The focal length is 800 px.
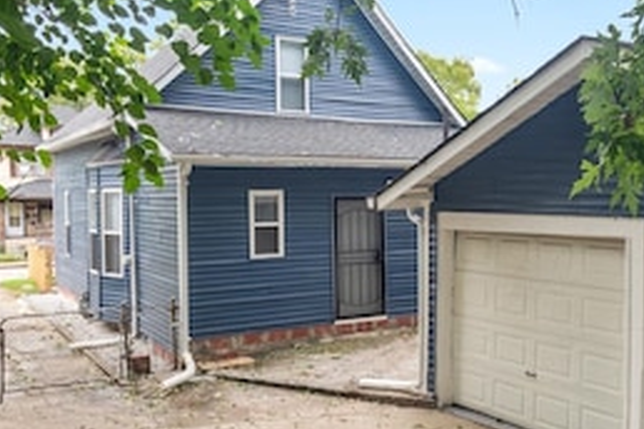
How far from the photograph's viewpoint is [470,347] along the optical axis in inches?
351

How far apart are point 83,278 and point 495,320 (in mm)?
11795

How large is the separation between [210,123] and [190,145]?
1.46m

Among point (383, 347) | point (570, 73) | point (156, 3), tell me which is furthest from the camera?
point (383, 347)

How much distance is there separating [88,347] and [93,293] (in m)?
3.50

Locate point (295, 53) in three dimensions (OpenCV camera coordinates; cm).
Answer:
(-39, -284, 1491)

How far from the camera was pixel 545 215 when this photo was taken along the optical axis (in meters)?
7.66

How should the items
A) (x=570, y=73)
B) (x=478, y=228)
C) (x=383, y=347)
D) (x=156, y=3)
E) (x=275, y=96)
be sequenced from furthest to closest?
(x=275, y=96), (x=383, y=347), (x=478, y=228), (x=570, y=73), (x=156, y=3)

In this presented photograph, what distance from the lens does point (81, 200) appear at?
18.0m

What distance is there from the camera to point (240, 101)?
47.6ft

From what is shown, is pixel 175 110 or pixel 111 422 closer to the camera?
pixel 111 422

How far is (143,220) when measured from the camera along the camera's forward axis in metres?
13.9

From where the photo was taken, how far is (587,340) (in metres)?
7.28

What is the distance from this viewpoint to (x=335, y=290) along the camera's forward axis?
13.6 meters

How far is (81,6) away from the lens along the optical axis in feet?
12.3

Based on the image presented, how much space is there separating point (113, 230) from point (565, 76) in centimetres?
1060

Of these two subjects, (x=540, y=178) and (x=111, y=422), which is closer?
(x=540, y=178)

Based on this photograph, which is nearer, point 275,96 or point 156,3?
point 156,3

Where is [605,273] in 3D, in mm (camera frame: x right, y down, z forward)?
(2642, 544, 7139)

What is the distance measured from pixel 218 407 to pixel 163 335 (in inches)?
131

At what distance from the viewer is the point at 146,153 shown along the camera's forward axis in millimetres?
3387

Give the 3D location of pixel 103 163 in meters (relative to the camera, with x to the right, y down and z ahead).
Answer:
(-3.92, -0.87, 15.62)

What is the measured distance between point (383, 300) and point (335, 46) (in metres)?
9.56
